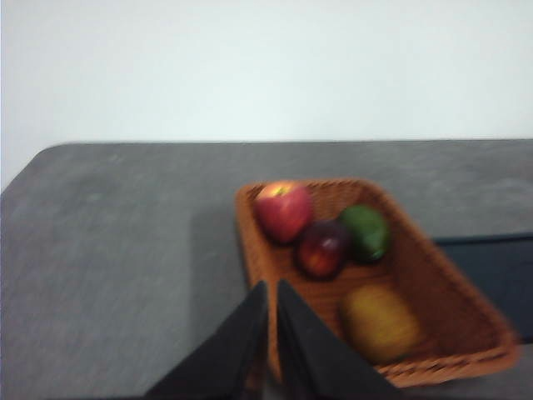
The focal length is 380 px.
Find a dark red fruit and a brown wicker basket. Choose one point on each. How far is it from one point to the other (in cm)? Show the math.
Dark red fruit: pixel (322, 247), depth ≈ 38.6 cm
Brown wicker basket: pixel (470, 341), depth ≈ 31.7 cm
Difference across the image ≈ 13.3 cm
Depth difference = 38.6 − 31.7 = 6.9 cm
Straight-line distance = √(difference across the image² + depth difference²) = √(13.3² + 6.9²) = 15.0 cm
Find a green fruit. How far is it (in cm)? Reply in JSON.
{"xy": [367, 225], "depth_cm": 42.2}
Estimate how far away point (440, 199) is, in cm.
60.9
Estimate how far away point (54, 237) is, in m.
0.469
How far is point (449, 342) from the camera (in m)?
0.336
